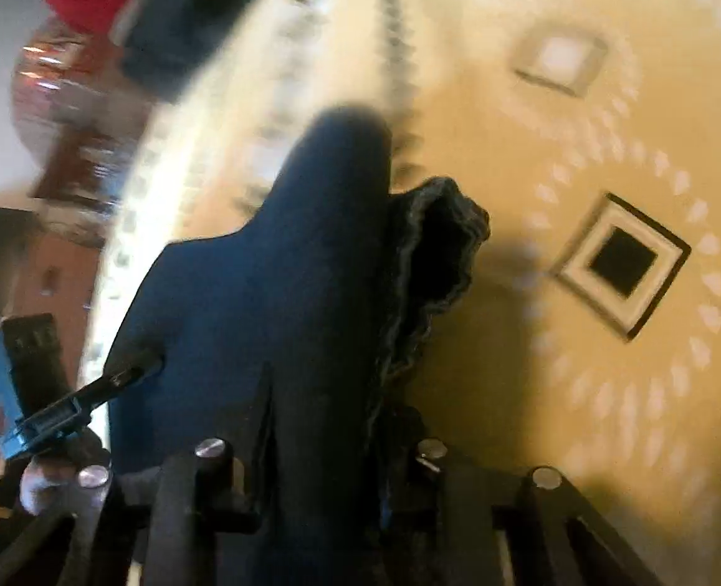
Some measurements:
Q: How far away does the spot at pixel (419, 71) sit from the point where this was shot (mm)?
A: 216 mm
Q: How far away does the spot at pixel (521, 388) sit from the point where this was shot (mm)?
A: 130 mm
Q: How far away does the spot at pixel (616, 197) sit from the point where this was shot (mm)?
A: 119 mm
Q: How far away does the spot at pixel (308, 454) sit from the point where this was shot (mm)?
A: 98 mm
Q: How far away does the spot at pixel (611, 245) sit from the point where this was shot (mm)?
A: 118 mm
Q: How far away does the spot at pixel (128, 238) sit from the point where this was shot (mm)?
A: 759 mm
